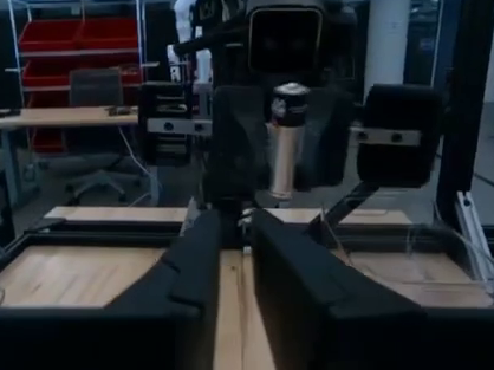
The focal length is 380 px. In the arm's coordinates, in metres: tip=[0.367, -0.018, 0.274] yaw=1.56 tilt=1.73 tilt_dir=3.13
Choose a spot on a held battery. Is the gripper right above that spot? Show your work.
Held battery: pixel (290, 138)
Going straight down, the gripper lands: below the picture
Error right in the picture ≈ 0.030 m
Error up in the picture ≈ 0.061 m
Picture right, in the arm's axes = (cos(yaw), sin(yaw)) = (cos(1.56), sin(1.56)) = (0.011, 1.000)
Picture up, in the arm's axes = (-sin(yaw), cos(yaw)) = (-1.000, 0.011)
Move = error right × picture right + error up × picture up = 0.030 × (0.011, 1.000) + 0.061 × (-1.000, 0.011) = (-0.061, 0.031) m
New position = tip + move = (0.367, -0.018) + (-0.061, 0.031) = (0.306, 0.013) m
Distance to move = √((-0.061)² + 0.031²) = 0.068 m
Lined up (within 0.02 m)? 0.068 ≥ 0.02, so no
